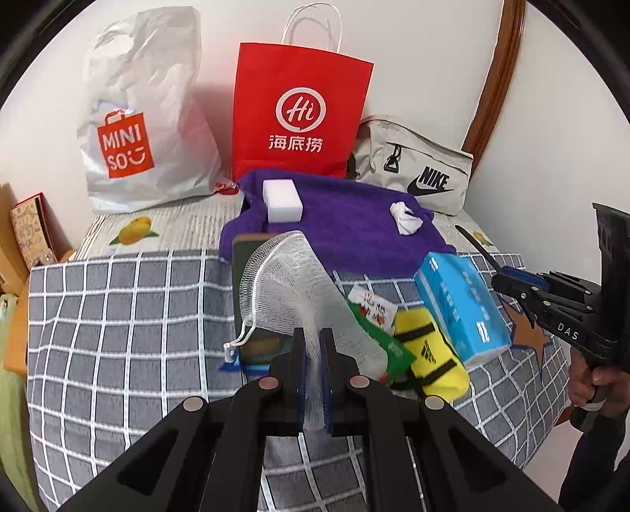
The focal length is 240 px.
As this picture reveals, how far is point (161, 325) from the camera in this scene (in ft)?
0.71

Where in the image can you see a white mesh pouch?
(291, 283)

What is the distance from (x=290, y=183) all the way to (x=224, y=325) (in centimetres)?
25.7

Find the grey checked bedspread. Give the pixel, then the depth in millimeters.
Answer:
(118, 315), 206 millimeters

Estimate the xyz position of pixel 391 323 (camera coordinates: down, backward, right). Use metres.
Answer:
(0.060, -0.278, 0.098)

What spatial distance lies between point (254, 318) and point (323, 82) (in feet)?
1.28

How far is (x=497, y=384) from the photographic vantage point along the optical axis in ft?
0.76

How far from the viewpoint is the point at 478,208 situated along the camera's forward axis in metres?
0.66

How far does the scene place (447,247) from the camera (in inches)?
14.17

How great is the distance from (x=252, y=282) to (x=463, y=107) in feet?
2.66

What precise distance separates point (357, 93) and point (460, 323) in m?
0.39

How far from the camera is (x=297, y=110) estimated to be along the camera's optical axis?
0.34 meters

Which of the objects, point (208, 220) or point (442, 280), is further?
point (208, 220)

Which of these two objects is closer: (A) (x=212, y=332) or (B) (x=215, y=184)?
(A) (x=212, y=332)

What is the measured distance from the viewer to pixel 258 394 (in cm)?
7.3

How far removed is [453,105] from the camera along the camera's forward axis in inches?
19.46

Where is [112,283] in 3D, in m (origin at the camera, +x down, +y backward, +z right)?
(0.012, -0.219, -0.239)

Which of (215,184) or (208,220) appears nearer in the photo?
(208,220)

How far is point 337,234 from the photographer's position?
368mm
